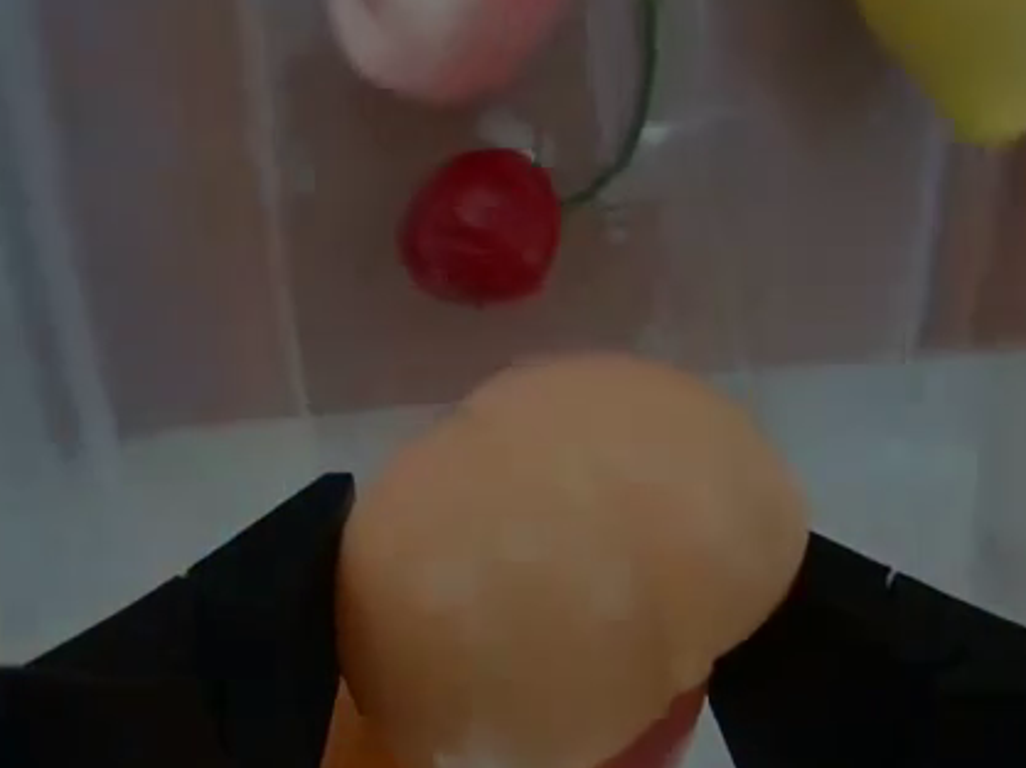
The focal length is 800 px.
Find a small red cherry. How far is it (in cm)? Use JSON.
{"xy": [485, 217], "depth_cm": 11.6}
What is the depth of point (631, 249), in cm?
13.9
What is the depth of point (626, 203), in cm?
13.7
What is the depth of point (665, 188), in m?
0.137
